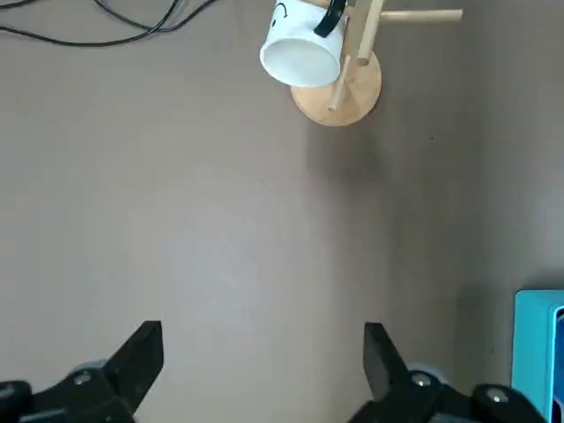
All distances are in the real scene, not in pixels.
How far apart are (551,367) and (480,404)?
58.2 cm

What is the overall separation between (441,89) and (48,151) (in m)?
0.684

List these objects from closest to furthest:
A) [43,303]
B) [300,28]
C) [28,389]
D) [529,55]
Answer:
[28,389], [300,28], [529,55], [43,303]

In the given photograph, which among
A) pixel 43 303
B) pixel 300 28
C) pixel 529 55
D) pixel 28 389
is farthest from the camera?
pixel 43 303

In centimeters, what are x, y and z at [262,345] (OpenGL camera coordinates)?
(-3.9, -23.4, -62.0)

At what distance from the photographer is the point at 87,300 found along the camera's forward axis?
61.5 cm

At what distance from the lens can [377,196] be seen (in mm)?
592

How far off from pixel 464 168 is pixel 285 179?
0.310 m

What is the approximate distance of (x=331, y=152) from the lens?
23.05 inches

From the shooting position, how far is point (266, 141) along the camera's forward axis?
585 millimetres

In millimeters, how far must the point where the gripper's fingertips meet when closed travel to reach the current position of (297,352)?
505

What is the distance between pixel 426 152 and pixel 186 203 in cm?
42.3

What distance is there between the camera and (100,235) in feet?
1.979

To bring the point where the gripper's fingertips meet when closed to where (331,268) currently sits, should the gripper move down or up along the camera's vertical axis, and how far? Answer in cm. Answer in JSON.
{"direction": "down", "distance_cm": 4.1}

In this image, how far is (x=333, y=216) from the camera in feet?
1.954

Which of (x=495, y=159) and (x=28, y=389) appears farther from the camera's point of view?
(x=495, y=159)

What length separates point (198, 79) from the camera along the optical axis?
22.68 inches

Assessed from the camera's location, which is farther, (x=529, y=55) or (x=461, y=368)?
(x=461, y=368)

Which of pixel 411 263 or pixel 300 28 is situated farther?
pixel 411 263

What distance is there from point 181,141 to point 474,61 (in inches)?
20.17

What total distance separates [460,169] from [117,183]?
0.595m

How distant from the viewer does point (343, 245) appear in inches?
23.64

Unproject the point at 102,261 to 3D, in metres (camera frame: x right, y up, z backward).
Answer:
(-0.323, -0.080, -0.608)

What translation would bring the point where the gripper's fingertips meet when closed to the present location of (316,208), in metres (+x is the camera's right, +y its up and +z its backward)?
(0.066, 0.065, -0.439)

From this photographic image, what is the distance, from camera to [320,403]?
62.9 centimetres

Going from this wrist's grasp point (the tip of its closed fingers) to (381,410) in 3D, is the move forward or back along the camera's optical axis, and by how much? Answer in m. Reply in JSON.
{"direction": "back", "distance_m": 0.079}

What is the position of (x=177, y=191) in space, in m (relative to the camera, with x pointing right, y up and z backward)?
(-0.184, 0.043, -0.595)
